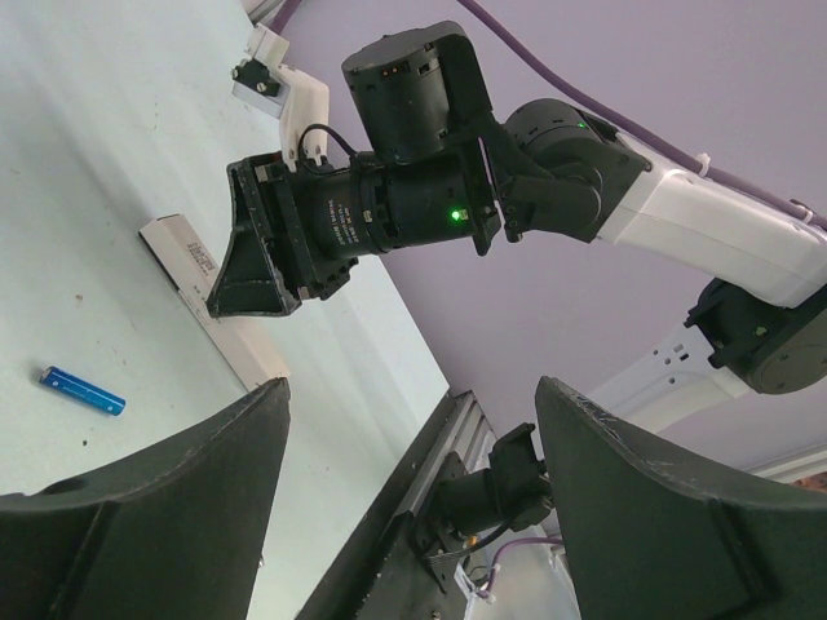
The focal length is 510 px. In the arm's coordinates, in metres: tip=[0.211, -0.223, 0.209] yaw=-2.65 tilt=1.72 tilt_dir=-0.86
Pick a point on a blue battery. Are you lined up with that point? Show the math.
Blue battery: at (82, 390)
Going straight down, the gripper lands at: (16, 576)
Error right in the picture ≈ -0.027 m (as if seen from straight overhead; perspective puts the point's pixel right of the landing spot)
Error up in the picture ≈ 0.088 m
Picture right, in the arm's axes = (cos(yaw), sin(yaw)) = (cos(-2.65), sin(-2.65)) = (-0.882, -0.472)
Picture up, in the arm's axes = (-sin(yaw), cos(yaw)) = (0.472, -0.882)
Move = error right × picture right + error up × picture up = -0.027 × (-0.882, -0.472) + 0.088 × (0.472, -0.882) = (0.065, -0.065) m
Goal = tip + move = (0.211, -0.223) + (0.065, -0.065) = (0.276, -0.288) m
Distance to move = √(0.065² + (-0.065)²) = 0.092 m
Lined up (within 0.02 m)? 0.092 ≥ 0.02, so no
